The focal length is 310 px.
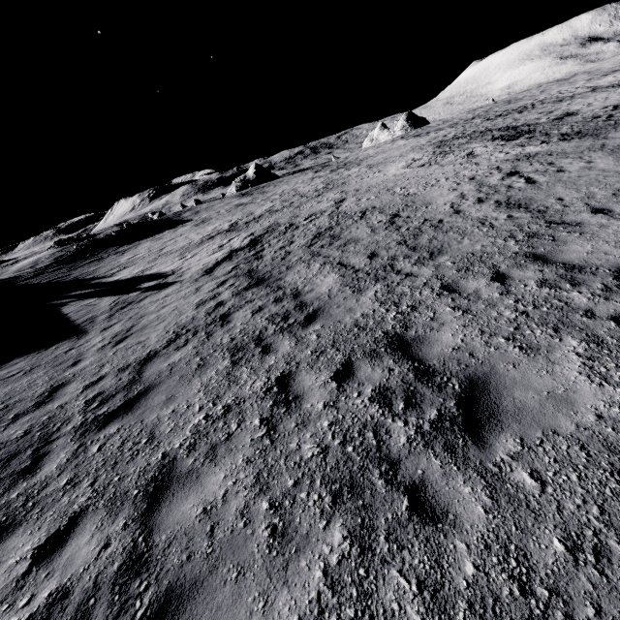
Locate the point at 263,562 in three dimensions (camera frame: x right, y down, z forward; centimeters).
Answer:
(-43, 231, 284)

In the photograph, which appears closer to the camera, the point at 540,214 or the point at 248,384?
the point at 248,384

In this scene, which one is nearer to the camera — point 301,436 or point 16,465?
point 301,436

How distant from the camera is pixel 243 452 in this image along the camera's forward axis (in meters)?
4.07

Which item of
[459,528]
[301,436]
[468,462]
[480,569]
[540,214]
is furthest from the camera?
[540,214]

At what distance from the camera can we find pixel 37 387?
24.6ft

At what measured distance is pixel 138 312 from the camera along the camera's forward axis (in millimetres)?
11320

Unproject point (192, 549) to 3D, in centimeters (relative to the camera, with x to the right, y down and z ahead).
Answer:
(-118, 240, 310)

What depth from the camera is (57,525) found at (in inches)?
148

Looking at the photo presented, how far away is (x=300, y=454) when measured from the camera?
12.5 ft

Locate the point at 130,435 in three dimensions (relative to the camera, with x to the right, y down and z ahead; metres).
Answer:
(-2.89, 2.02, 4.99)

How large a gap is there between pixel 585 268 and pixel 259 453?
6.78 metres

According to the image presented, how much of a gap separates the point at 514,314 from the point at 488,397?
6.96 ft

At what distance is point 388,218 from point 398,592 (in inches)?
509

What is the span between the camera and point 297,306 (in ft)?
26.5

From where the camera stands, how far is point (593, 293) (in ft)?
17.2

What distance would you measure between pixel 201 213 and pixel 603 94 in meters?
48.8

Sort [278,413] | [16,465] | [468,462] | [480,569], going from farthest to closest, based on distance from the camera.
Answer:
[16,465] → [278,413] → [468,462] → [480,569]

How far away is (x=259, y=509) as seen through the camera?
3.32 meters

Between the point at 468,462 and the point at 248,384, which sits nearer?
the point at 468,462

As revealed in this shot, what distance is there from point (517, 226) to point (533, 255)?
83.7 inches

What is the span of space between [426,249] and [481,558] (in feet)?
26.0

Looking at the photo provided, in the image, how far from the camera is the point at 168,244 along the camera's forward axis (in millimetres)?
28359
